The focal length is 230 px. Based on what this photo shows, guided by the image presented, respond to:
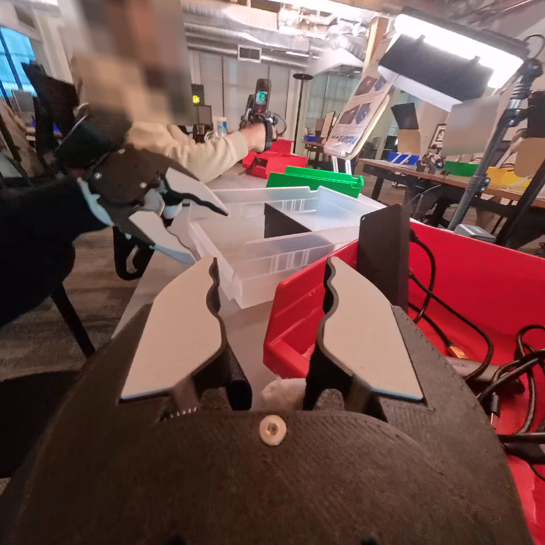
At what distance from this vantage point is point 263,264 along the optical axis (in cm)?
26.3

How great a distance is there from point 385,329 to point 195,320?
6.7cm

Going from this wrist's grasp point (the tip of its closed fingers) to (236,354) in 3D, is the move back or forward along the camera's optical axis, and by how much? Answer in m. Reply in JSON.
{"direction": "forward", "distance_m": 0.093}

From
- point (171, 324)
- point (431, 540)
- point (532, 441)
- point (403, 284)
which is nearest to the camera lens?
point (431, 540)

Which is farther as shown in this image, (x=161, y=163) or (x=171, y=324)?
(x=161, y=163)

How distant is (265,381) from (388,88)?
104.0 cm

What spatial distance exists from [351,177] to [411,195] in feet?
6.909

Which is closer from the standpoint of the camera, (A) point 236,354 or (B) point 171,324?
(B) point 171,324

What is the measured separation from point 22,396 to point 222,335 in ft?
0.976

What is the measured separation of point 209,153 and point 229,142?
68mm

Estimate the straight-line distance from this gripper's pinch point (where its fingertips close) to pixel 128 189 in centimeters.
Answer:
21.3

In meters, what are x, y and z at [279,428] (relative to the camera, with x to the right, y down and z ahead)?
(0.002, 0.035, 0.052)

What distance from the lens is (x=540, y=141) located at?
1.316 metres

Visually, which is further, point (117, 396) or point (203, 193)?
point (203, 193)

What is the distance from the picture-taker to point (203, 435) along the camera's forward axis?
0.049 m

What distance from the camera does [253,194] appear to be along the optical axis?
17.23 inches

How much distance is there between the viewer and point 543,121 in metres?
1.260

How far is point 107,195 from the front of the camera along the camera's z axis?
246mm

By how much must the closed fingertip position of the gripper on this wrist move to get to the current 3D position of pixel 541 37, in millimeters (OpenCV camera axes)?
(553, -475, 325)

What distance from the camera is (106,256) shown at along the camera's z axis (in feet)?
5.680

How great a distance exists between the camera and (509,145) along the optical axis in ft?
7.694

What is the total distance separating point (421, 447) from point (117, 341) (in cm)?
8.8

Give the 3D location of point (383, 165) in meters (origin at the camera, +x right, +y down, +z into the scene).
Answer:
(1.137, -1.099, 2.345)

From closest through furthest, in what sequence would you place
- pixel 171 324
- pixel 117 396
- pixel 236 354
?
pixel 117 396 → pixel 171 324 → pixel 236 354

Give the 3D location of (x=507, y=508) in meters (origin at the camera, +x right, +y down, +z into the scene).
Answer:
(0.044, 0.044, 0.043)

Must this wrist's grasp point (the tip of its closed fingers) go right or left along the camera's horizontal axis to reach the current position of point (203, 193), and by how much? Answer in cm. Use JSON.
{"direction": "left", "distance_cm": 9.1}

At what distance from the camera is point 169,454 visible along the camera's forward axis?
4.6cm
